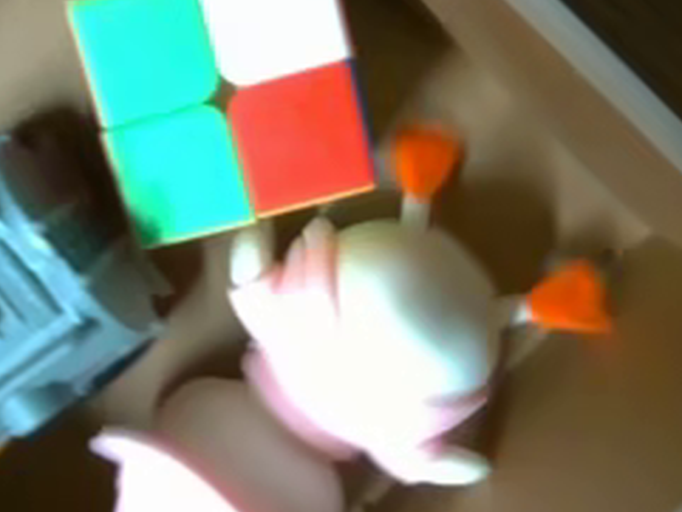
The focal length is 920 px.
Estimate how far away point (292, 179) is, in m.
0.177
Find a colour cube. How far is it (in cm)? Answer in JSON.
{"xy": [213, 41], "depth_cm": 17.1}
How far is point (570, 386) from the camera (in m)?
0.206
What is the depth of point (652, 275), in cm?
20.8
